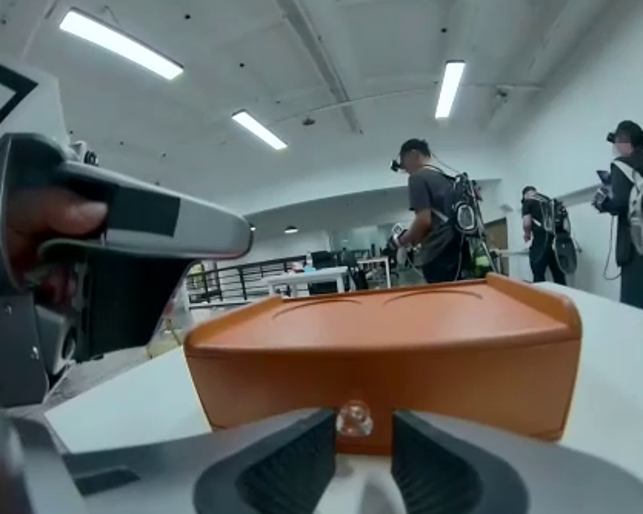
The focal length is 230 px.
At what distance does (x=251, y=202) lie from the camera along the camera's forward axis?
5.15 m

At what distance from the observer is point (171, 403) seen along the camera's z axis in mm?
194

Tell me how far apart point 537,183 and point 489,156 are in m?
1.23

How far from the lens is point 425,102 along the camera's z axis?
326.6 centimetres

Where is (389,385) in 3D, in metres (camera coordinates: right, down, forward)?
(0.032, 0.062, 0.098)

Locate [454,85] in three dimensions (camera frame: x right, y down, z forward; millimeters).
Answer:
(1431, -2080, 2182)

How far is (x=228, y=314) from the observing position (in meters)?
0.19

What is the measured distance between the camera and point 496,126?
3.31 metres

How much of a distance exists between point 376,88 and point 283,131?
75.32 inches

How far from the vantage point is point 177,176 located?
5.54m

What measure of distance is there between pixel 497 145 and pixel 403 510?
516.2 centimetres

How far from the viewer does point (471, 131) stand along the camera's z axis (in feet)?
11.82

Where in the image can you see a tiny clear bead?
(351, 423)

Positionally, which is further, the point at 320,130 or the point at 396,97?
the point at 320,130

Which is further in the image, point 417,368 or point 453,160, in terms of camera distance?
point 453,160

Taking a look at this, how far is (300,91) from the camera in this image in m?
3.29

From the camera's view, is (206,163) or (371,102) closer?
(371,102)

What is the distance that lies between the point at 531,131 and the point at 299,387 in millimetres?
4360
